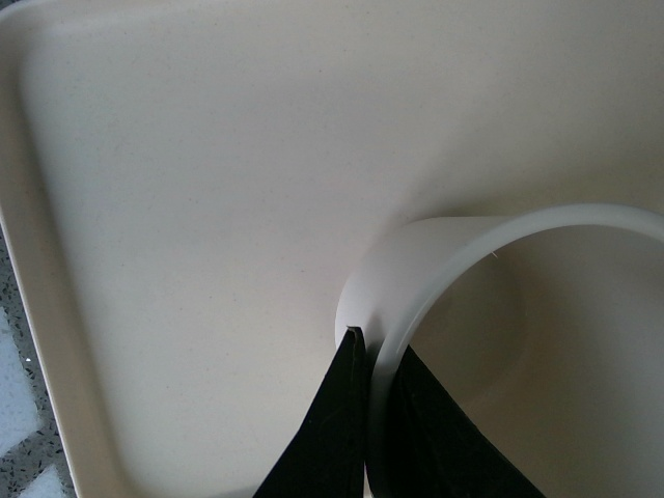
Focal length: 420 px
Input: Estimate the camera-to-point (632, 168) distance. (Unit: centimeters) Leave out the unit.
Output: 18.0
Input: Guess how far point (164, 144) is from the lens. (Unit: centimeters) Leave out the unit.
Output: 16.8
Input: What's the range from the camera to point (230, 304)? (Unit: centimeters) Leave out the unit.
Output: 17.1
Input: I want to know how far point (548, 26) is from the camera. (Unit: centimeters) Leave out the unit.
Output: 17.6
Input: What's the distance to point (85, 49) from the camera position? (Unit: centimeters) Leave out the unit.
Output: 16.5
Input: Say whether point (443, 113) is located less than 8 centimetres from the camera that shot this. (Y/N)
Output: N.
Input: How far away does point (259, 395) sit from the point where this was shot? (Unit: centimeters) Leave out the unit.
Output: 17.3
